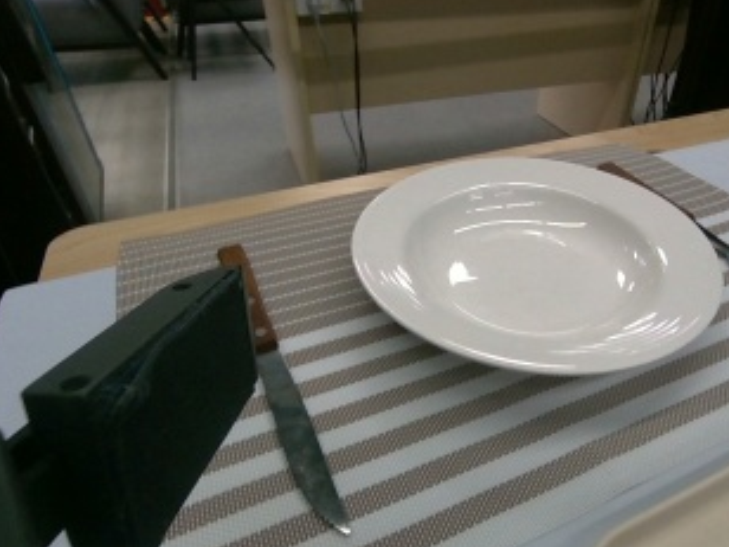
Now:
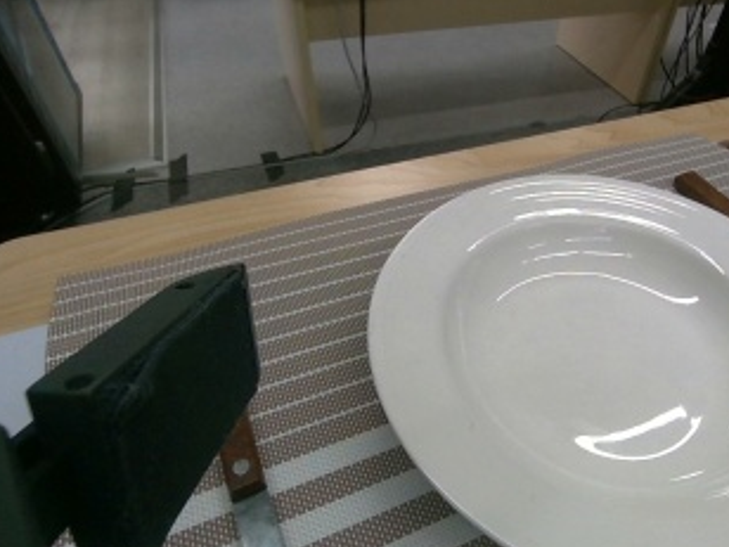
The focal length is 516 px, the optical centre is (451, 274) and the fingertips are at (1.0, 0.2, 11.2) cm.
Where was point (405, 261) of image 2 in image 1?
[376, 213]
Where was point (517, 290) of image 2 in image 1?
[461, 232]
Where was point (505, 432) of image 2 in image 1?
[455, 306]
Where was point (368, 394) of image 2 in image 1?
[358, 298]
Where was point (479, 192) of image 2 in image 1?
[428, 173]
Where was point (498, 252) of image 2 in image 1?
[445, 206]
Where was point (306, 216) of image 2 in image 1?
[306, 206]
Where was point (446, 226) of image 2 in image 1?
[405, 192]
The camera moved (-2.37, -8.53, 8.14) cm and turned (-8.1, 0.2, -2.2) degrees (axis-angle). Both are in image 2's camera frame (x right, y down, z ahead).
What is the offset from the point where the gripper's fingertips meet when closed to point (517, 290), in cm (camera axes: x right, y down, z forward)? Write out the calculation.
In image 1: (461, 232)
Lens distortion: small
Corrected for the turn = (461, 232) rotated by (8.1, -0.2, 2.2) degrees = (462, 158)
Parallax in y = 158 - 290 = -132 px
Pixels from centre = 158 - 274 = -116 px
Depth = (focal length · move down - pixels from centre · move ahead) / parallax = (516 · (-8.53) - (-116) · 8.14) / (-132) = (-4401.48 - (-944.24)) / (-132) = -3457.24 / (-132) = 26.2 cm
Right of the camera = (x - centre x) · depth / focal length = (517 - 451) · 26.2 / 516 = 3.4 cm
Down from the camera = (y - centre y) · depth / focal length = (290 - 274) · 26.2 / 516 = 0.8 cm
Offset = (right, down, depth) - fingertips = (3.4, 0.8, 26.2) - (1.0, 0.2, 11.2) = (2.4, 0.6, 15.0) cm
Is that point where the fingertips would close? no
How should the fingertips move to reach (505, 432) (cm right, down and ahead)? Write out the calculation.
In image 1: (455, 306)
Lens distortion: small
Corrected for the turn = (455, 306) rotated by (8.1, -0.2, 2.2) degrees = (453, 233)
Parallax in y = 233 - 432 = -199 px
Pixels from centre = 233 - 274 = -41 px
Depth = (focal length · move down - pixels from centre · move ahead) / parallax = (516 · (-8.53) - (-41) · 8.14) / (-199) = (-4401.48 - (-333.74)) / (-199) = -4067.74 / (-199) = 20.4 cm
Right of the camera = (x - centre x) · depth / focal length = (505 - 451) · 20.4 / 516 = 2.1 cm
Down from the camera = (y - centre y) · depth / focal length = (432 - 274) · 20.4 / 516 = 6.2 cm
Offset = (right, down, depth) - fingertips = (2.1, 6.2, 20.4) - (1.0, 0.2, 11.2) = (1.1, 6.0, 9.2) cm
Is that point where the fingertips would close? no
